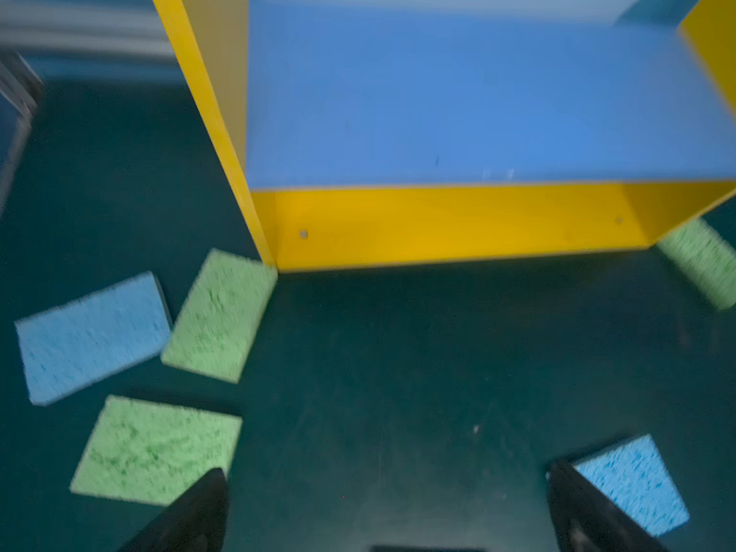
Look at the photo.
How far is the outer green sponge at (220, 317) from where the fingertips are? Give it in cm. Reply in plain English. Approximately 27.7 centimetres.
How far is the blue sponge at (82, 341) beyond where the jaws currently end, along the gripper axis? Give it in cm. Reply in plain English. 19.3 centimetres ahead.
How far is the blue sponge at (82, 341) laterally from where the fingertips are? Give it in cm. Reply in plain English. Around 27.8 centimetres left.
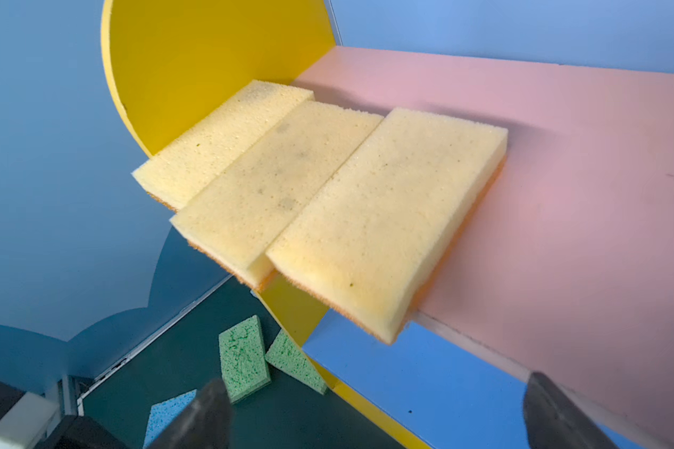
How far is the pale yellow sponge at (361, 248) from where the fingertips are? Give it in cm. Reply in plain English. Approximately 6.7 centimetres.
